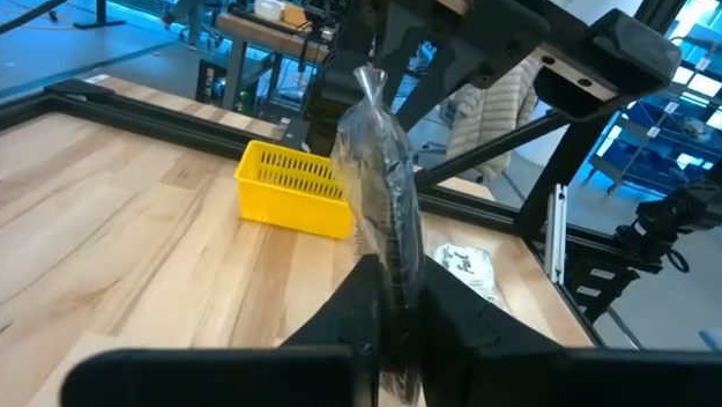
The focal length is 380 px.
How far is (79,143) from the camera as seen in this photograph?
45.9 centimetres

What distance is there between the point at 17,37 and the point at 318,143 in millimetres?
3694

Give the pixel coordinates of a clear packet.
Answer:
(384,178)

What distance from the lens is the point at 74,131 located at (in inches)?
18.97

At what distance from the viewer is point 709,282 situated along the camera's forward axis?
2950mm

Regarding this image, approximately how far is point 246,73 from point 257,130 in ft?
5.399

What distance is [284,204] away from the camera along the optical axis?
418 millimetres

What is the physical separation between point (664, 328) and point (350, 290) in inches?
110.46

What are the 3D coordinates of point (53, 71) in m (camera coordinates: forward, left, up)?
(2.594, 2.127, 0.917)

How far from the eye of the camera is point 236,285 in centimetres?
34.5

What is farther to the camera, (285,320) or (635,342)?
(635,342)

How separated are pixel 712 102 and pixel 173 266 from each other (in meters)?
4.946

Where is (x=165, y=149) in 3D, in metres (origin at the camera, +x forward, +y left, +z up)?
(0.515, 0.268, 0.074)

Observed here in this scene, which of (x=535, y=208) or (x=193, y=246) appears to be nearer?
(x=193, y=246)

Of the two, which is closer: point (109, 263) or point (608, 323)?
point (109, 263)

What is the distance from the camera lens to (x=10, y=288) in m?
0.274

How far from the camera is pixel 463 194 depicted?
0.653 metres

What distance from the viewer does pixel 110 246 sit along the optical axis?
0.337 metres
